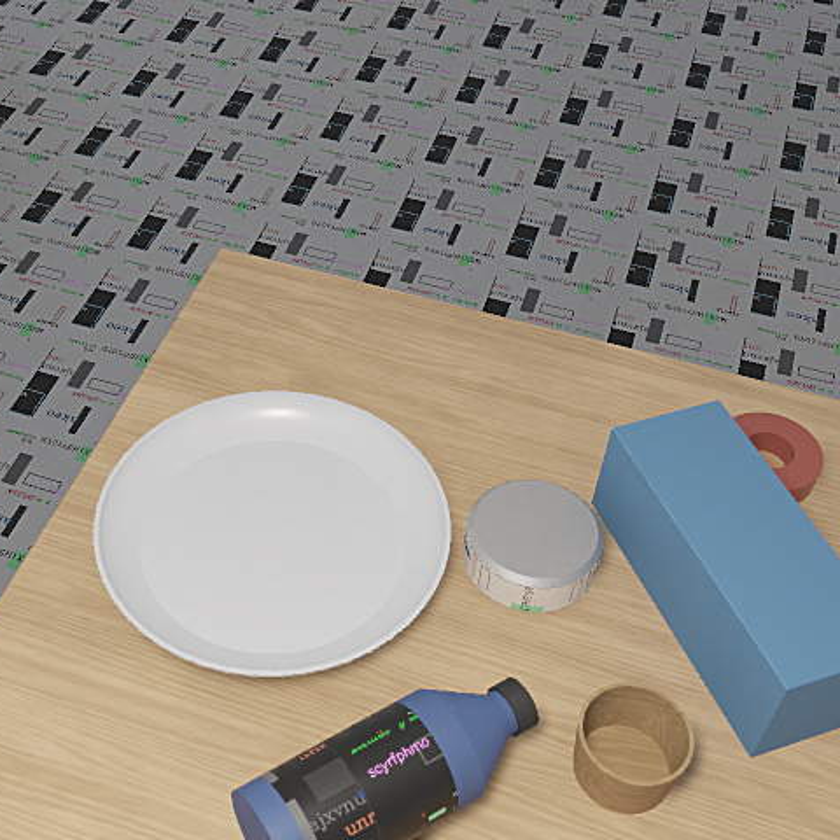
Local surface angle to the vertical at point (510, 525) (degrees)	90
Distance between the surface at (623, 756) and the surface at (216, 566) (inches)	11
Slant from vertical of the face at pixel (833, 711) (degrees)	0
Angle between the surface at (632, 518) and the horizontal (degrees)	90
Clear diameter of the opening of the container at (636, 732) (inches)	2
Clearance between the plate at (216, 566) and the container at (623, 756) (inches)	4
